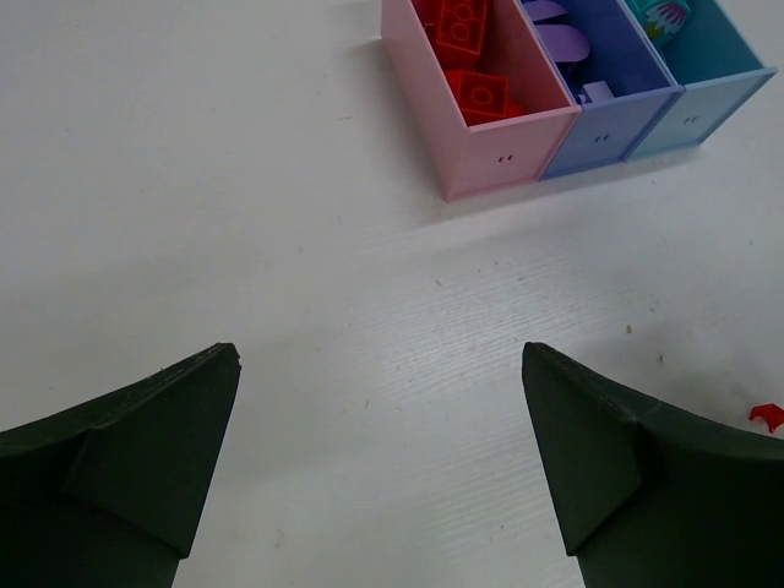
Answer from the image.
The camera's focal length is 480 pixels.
is the purple-blue bin at pixel (610, 128) left or right of the pink bin at pixel (491, 156) in this picture?
Answer: Right
Hey, if I nudge the gripper 30 centimetres forward, are the fingertips going to end up short of the purple-blue bin at pixel (610, 128)? Write 1 for yes and 0 for no.
Answer: 0
